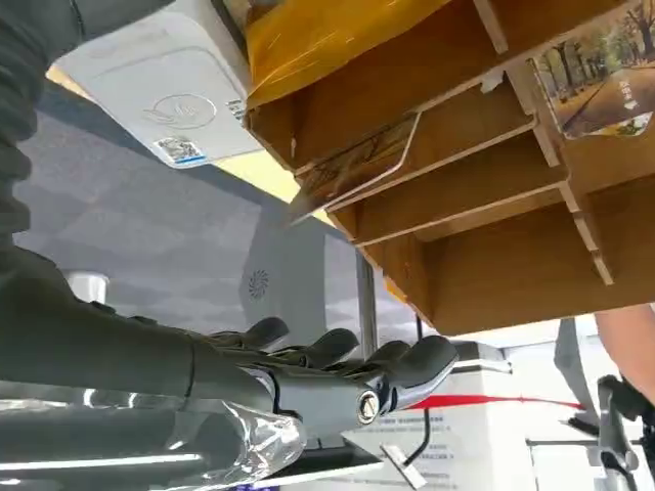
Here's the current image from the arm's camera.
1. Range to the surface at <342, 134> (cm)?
17.9 centimeters
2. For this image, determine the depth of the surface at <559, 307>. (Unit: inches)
8.3 inches
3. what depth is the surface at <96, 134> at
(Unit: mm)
1482 millimeters
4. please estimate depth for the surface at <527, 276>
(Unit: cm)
22.7 centimeters
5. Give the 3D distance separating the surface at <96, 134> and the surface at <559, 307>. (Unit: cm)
160.2 centimeters
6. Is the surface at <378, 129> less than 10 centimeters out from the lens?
No
